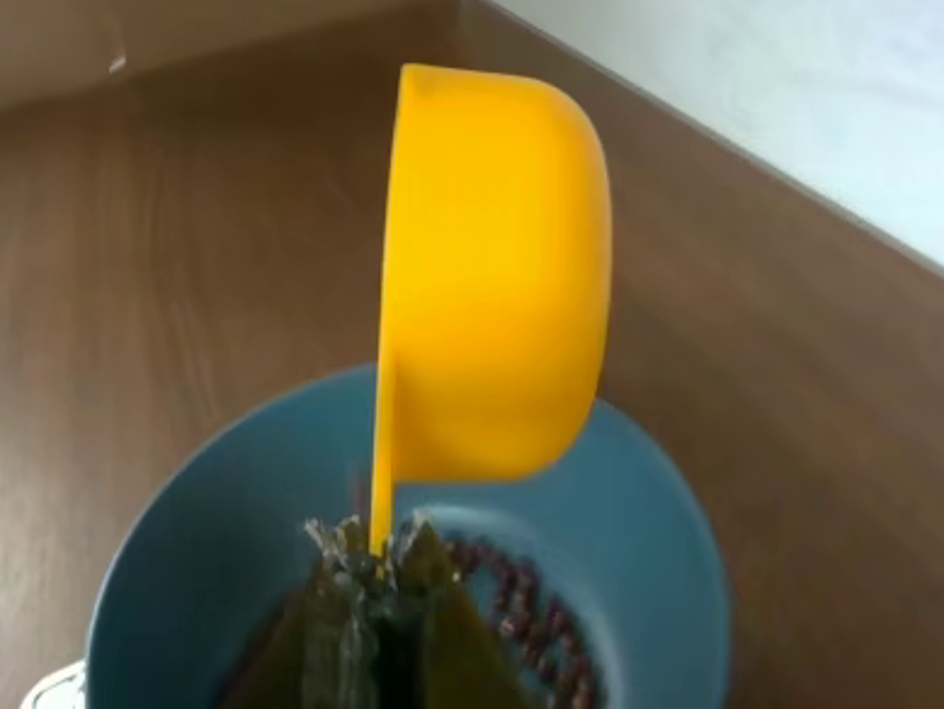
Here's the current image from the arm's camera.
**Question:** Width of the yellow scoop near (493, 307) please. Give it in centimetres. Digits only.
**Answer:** 2.9

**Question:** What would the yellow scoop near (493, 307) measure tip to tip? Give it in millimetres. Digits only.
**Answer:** 56

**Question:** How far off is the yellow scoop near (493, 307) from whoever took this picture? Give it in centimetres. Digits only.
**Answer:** 9.5

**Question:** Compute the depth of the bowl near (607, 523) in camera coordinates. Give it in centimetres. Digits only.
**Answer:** 24.6

